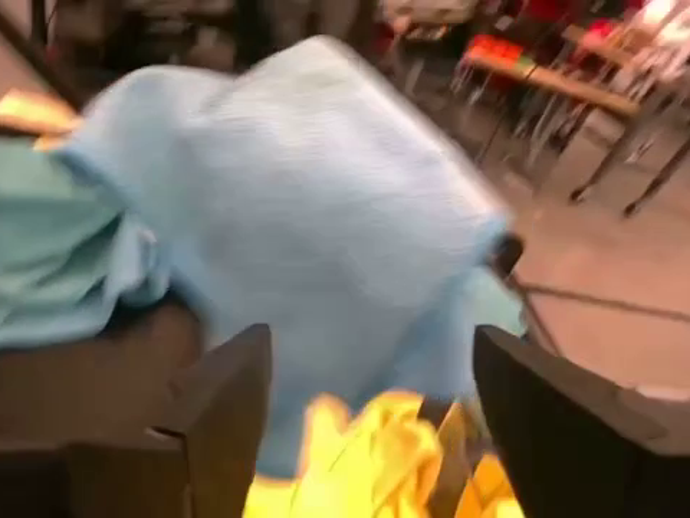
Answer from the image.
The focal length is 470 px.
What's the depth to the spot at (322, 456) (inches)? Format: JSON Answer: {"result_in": 14.0}
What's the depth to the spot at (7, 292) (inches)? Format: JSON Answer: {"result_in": 14.9}
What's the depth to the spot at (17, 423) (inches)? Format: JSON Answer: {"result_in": 13.2}
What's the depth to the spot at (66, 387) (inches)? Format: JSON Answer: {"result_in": 14.5}
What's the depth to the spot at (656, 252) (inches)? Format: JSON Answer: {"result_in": 130.7}
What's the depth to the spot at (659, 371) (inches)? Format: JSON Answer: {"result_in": 87.3}
